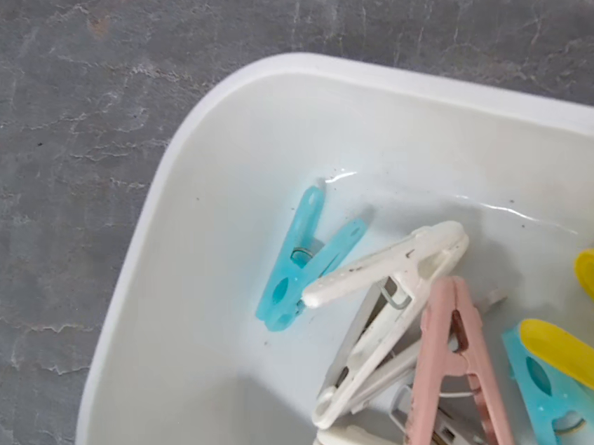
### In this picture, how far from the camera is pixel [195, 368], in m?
about 0.192 metres

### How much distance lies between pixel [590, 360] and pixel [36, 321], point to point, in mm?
about 295 millimetres

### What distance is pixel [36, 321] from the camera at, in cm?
about 30.0 centimetres

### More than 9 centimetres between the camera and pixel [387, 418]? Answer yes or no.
yes

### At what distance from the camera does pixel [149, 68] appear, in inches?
about 11.0 inches

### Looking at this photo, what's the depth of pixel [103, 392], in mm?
about 165 millimetres

